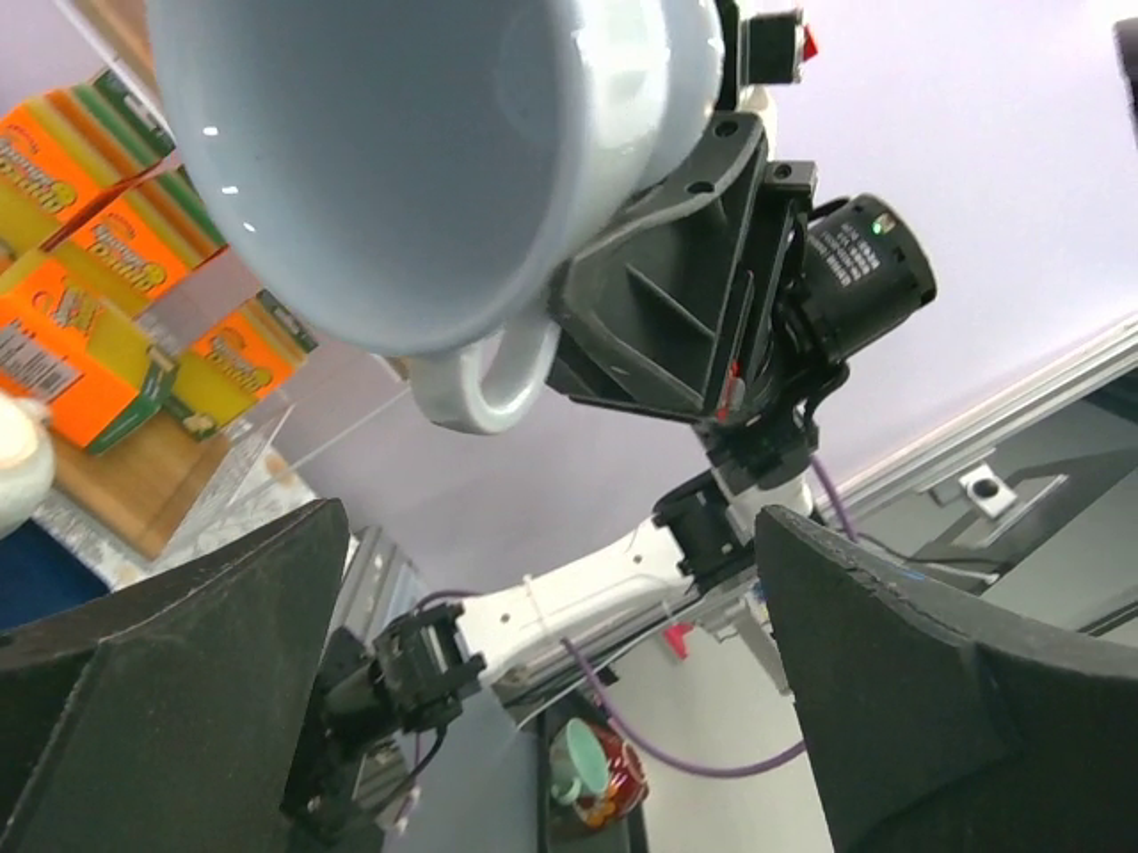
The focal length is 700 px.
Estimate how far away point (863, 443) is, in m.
0.84
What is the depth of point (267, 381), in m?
0.61
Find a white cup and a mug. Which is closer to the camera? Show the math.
White cup: at (404, 160), depth: about 14.0 cm
Mug: at (578, 765), depth: about 83.5 cm
Depths: 14.0 < 83.5
Closer to the camera: white cup
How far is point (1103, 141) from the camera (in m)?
0.71
